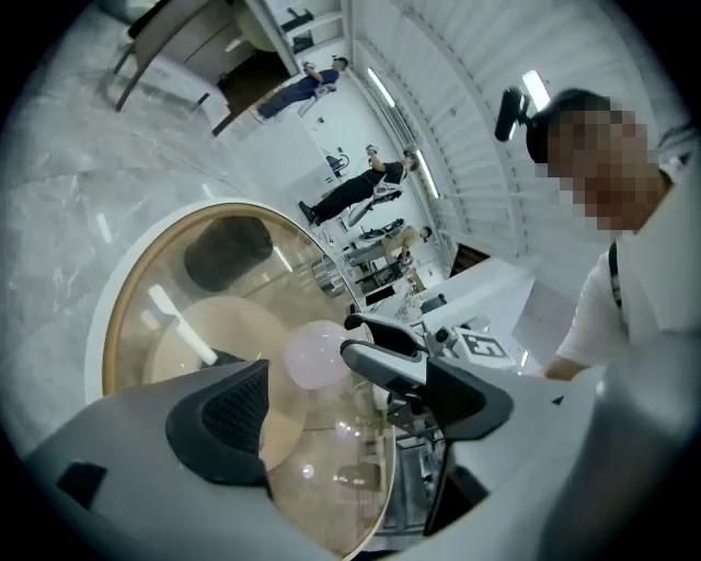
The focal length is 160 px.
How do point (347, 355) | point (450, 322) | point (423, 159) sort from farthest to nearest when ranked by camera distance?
point (423, 159), point (450, 322), point (347, 355)

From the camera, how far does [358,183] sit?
6.003 feet

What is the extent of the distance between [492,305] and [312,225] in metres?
2.672

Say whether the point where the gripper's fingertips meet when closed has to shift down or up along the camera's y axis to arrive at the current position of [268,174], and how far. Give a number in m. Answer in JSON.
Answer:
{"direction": "up", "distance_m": 1.151}

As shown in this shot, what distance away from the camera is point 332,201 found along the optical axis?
191.7 cm

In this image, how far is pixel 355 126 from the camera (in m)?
3.810

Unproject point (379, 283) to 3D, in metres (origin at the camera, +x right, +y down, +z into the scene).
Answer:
(0.564, 0.051, 3.310)

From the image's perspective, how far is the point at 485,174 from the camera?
84.12 inches

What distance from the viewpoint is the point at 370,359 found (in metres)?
0.135

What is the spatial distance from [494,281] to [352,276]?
229.7cm

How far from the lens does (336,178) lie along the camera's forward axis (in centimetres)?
235.4

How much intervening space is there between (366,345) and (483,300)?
7.993ft

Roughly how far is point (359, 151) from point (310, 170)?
145.86 inches

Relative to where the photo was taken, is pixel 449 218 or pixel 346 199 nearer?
pixel 346 199

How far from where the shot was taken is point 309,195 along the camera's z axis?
93.71 inches

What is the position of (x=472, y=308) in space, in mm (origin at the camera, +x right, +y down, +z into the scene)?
(1596, 367, 1887)

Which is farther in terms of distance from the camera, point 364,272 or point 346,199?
point 364,272

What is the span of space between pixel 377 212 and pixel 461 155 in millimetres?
2638

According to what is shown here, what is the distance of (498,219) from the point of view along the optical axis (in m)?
2.387

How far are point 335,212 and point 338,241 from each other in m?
1.176

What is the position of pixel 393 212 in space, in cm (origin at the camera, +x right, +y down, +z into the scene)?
(123.6, -202.0, 457.1)

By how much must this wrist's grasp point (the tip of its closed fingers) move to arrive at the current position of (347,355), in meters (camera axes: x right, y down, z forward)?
(-0.011, 0.014, 0.031)

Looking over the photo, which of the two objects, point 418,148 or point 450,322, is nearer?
point 450,322

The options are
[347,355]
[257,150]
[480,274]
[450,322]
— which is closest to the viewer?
[347,355]

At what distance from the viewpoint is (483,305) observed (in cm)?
187.3

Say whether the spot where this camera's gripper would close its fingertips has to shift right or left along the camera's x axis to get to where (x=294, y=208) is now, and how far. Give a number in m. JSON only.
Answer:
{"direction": "left", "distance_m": 0.651}

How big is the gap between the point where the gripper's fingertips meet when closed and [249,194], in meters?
1.318
